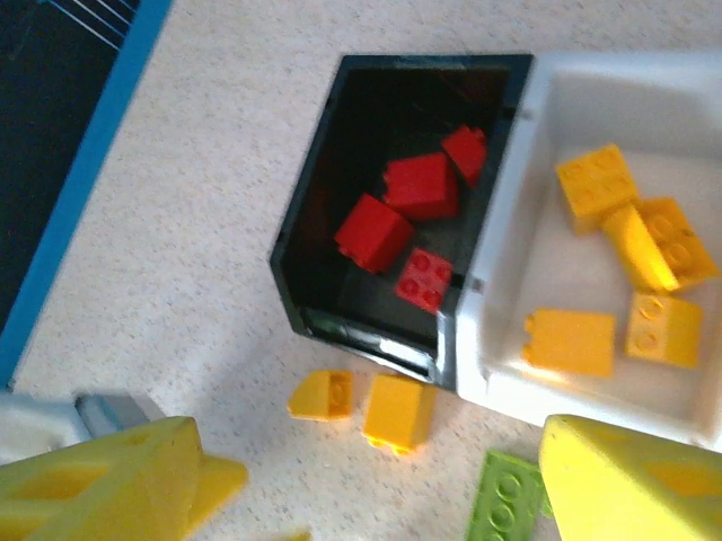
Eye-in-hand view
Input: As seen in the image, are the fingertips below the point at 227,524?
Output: no
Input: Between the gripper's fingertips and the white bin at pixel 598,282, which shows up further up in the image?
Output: the white bin at pixel 598,282
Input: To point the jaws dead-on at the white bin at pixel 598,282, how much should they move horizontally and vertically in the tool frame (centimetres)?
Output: 13.4cm right; 4.4cm down
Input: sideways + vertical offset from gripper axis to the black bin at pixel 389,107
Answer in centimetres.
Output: 1.6cm right; 4.1cm up
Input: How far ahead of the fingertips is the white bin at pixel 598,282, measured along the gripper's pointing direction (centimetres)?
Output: about 15.8cm
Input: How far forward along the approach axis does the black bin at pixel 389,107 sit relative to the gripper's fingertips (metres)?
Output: about 0.257m
